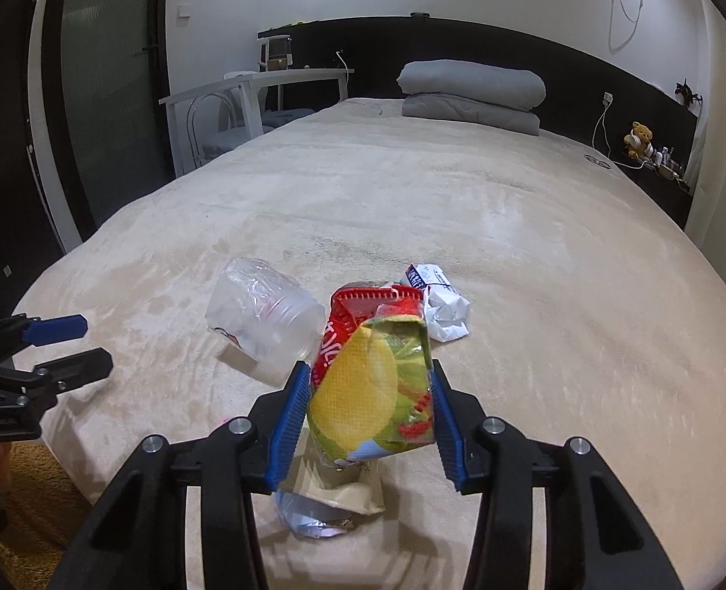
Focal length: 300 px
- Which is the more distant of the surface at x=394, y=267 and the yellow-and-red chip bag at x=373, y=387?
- The surface at x=394, y=267 is the farther one.
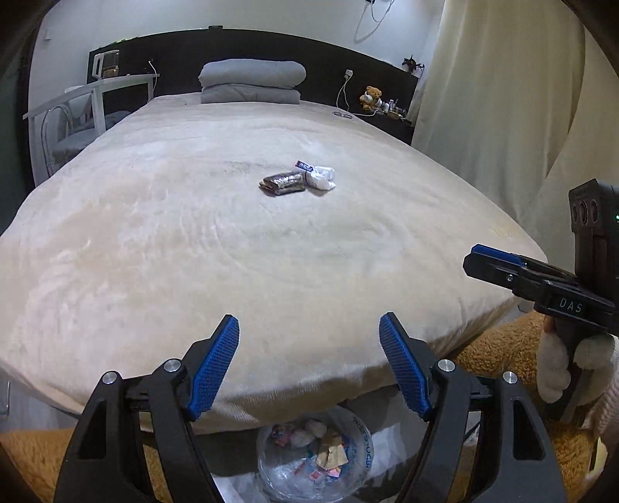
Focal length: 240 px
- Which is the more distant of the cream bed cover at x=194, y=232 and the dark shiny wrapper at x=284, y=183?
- The dark shiny wrapper is the farther one.
